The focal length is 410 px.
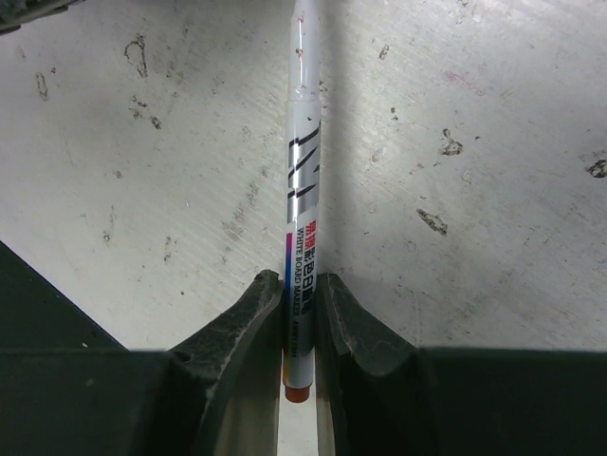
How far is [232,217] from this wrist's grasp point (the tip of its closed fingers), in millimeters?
36

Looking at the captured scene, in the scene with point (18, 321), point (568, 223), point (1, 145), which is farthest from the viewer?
point (18, 321)

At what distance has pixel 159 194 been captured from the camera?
172mm

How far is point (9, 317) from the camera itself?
26.4cm

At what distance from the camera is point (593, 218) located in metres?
0.109

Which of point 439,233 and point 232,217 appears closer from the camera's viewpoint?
point 439,233

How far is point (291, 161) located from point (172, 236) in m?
0.085

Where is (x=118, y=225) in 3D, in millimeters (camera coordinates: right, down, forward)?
(-86, -1, 190)

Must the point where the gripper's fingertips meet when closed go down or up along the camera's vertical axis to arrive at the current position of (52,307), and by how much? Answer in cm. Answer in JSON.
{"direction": "down", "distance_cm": 2.8}

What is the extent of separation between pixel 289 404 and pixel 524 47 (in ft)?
0.525

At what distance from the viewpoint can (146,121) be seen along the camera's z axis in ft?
0.532

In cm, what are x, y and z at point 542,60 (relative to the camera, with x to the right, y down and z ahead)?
(6.0, -4.2, 10.1)

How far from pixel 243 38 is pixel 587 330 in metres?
0.138

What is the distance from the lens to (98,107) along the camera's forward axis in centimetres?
17.0

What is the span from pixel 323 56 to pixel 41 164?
0.155 meters

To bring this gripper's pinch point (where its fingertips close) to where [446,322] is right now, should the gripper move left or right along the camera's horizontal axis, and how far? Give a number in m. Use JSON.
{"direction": "right", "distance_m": 0.049}

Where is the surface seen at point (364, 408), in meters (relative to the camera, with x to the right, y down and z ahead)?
(0.007, 0.021, 0.048)

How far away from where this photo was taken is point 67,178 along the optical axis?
194 mm

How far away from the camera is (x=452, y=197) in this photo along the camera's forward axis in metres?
0.122

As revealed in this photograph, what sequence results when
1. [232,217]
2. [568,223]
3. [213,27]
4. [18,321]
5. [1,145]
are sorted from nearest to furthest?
[568,223]
[213,27]
[232,217]
[1,145]
[18,321]

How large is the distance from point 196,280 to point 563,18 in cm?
15.6

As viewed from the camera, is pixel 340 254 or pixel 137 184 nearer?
pixel 340 254

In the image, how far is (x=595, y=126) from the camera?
0.101 m

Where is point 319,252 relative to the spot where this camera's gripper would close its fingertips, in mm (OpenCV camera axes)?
(7, -9, -1)

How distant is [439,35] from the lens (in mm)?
109

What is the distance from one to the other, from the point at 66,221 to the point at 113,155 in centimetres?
5.6

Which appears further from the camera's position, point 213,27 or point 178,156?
point 178,156
